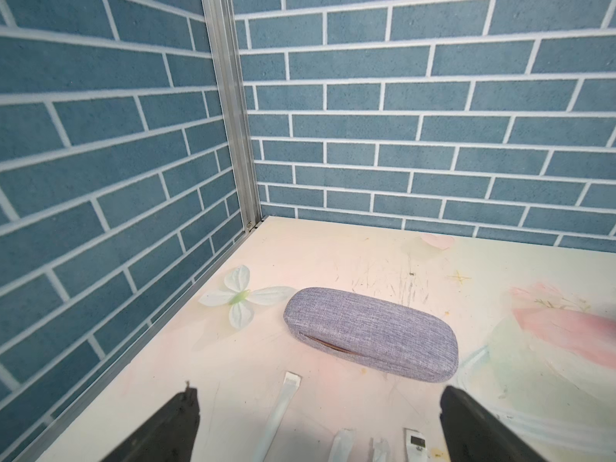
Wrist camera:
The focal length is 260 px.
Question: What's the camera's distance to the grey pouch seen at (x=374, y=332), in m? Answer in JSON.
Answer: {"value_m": 0.229}

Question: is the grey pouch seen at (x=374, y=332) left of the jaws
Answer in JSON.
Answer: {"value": false}

